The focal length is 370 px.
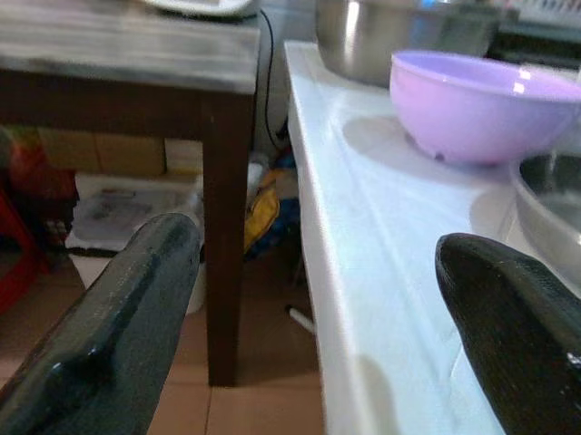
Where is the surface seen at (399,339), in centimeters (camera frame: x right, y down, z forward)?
(3.9, 4.7, 13.8)

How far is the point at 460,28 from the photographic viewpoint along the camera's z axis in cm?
41.0

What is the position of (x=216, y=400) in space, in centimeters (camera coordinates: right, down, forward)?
(-17.5, 41.3, 81.9)

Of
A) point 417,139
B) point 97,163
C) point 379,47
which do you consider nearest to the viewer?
point 417,139

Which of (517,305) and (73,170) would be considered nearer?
(517,305)

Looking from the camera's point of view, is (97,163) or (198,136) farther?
(97,163)

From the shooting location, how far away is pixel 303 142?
300 mm

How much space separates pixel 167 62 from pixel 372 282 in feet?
1.27

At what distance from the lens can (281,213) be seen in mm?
844

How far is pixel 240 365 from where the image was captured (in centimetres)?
88.6

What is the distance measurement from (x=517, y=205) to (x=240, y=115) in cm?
33.3

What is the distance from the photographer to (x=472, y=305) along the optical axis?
0.08m

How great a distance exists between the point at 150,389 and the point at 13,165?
3.844 feet

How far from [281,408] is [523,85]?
2.555ft

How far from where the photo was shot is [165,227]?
0.283ft

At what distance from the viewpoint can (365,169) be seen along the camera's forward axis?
10.39 inches

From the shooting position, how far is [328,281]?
0.17 m

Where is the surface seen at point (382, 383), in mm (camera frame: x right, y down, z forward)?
(29, 56, 122)

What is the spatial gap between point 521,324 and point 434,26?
0.42m

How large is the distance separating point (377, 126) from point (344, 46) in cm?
17.7

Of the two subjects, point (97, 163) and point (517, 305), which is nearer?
point (517, 305)

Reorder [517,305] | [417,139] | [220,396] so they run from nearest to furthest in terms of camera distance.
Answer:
[517,305]
[417,139]
[220,396]

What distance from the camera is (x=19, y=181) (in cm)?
99.8
